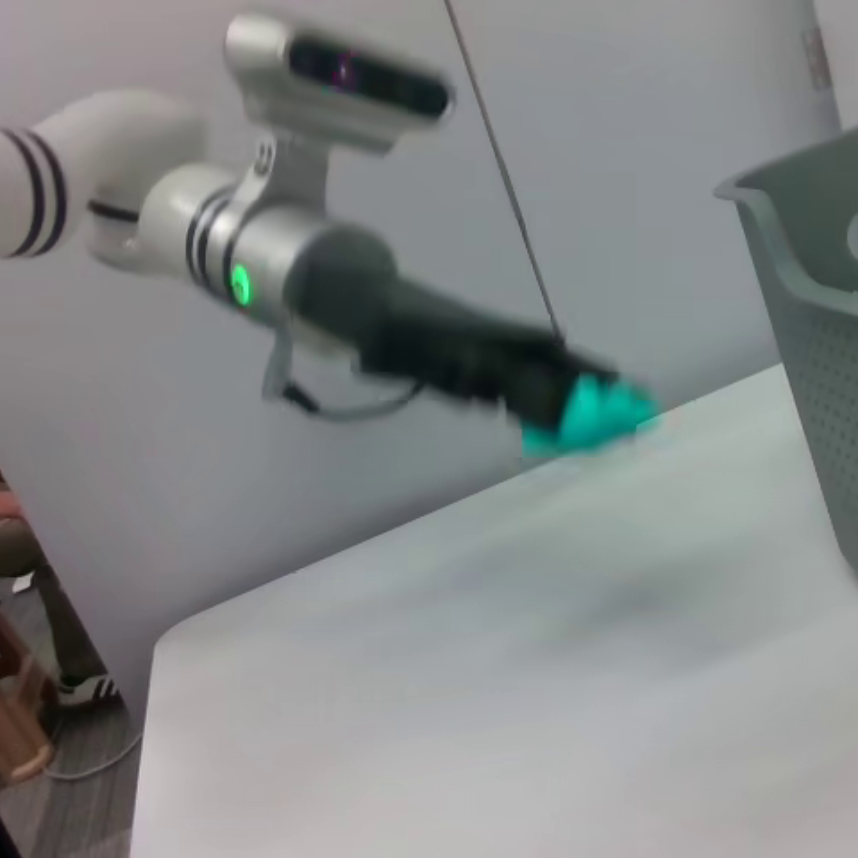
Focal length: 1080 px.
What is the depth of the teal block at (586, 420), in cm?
47.5
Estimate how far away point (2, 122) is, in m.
0.71
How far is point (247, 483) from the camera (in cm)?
81.5
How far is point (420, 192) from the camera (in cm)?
79.5
